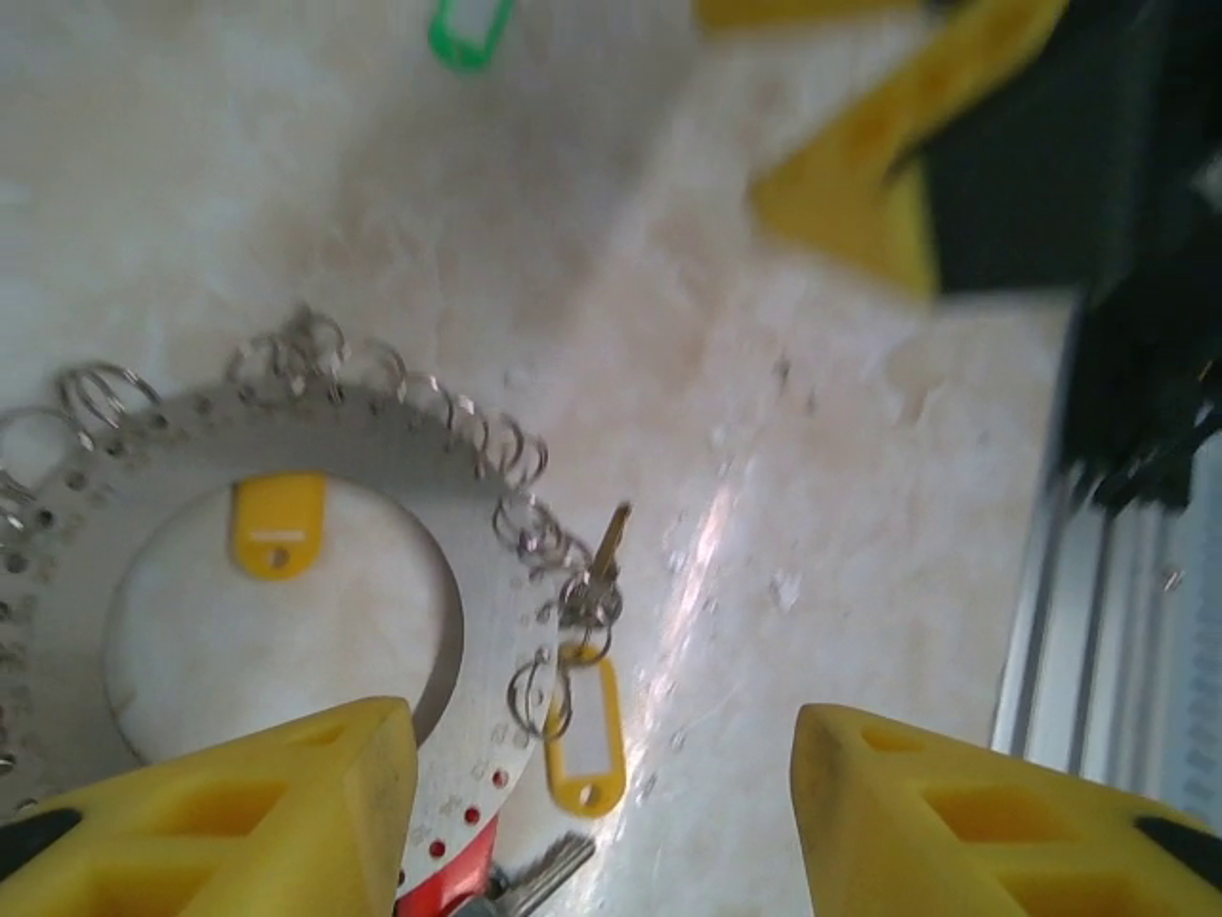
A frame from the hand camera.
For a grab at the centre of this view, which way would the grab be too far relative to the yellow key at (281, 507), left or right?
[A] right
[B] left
A

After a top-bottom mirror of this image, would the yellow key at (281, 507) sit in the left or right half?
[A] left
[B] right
A

